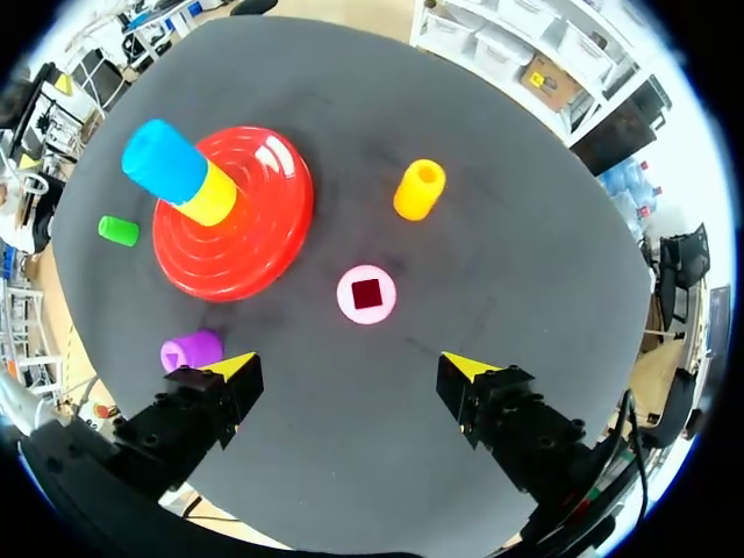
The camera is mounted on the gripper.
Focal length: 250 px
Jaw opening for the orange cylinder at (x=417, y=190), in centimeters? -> 3.0 cm
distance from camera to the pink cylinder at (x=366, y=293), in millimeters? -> 150 mm
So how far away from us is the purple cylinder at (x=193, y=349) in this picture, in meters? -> 0.155 m
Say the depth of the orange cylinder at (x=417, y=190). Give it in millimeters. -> 160 mm
